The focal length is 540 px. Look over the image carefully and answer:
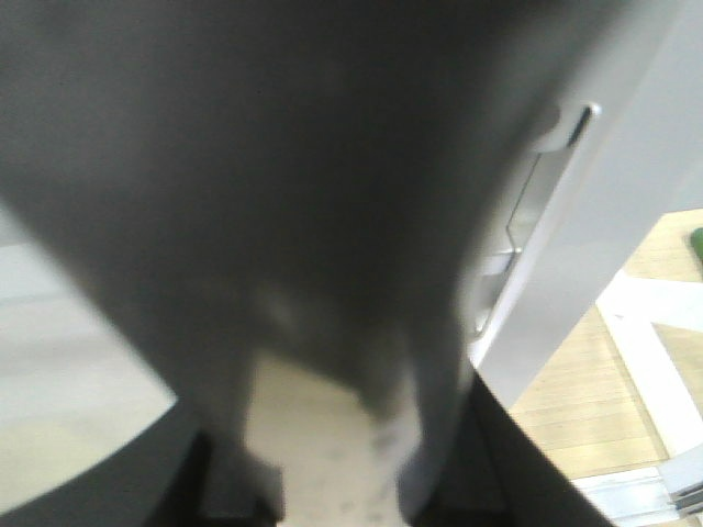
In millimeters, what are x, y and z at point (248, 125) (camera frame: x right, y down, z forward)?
(-12, -15, 72)

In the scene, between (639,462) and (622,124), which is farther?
(639,462)

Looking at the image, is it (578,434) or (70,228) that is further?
(578,434)

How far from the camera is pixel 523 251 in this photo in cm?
18.7

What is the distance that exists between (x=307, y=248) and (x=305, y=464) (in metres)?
0.032

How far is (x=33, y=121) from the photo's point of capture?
0.362ft

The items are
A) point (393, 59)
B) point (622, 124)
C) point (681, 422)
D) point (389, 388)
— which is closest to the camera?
point (393, 59)

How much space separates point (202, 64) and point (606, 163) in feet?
0.381

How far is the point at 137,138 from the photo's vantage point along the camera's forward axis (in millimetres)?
83

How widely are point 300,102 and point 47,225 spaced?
0.154m

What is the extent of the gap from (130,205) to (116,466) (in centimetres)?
3.9

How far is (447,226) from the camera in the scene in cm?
9.8

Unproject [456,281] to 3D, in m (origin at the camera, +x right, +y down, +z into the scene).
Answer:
(0.033, 0.012, 0.157)

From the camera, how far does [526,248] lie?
0.608 feet

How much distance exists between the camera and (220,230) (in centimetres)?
7.1

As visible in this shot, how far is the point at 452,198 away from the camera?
0.307 ft

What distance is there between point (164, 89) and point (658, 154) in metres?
0.124

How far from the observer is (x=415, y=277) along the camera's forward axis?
0.087 metres

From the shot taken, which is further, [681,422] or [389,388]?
[681,422]

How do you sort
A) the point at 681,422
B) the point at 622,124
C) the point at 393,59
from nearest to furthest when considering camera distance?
the point at 393,59 → the point at 622,124 → the point at 681,422

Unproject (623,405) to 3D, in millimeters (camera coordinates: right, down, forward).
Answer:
(536, 314, 1048)

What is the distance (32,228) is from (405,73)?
0.166 metres

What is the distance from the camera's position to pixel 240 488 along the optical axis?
0.078m
